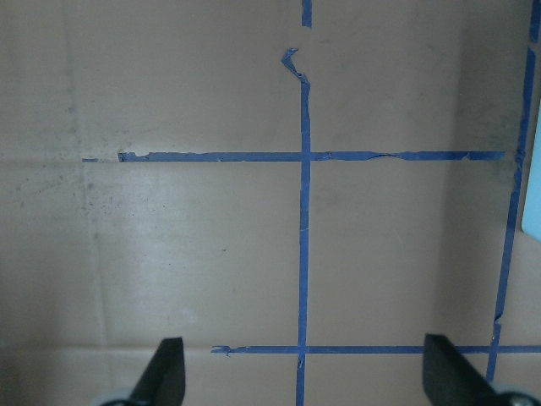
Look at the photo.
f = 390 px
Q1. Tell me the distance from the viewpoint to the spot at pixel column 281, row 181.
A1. about 17.5 in

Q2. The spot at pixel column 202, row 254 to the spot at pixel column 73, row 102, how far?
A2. about 8.7 in

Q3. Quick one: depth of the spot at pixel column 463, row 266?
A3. about 18.3 in

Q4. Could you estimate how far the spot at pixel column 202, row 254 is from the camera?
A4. about 18.3 in

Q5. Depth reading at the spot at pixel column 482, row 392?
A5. about 4.3 in

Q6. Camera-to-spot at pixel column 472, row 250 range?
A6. about 18.1 in

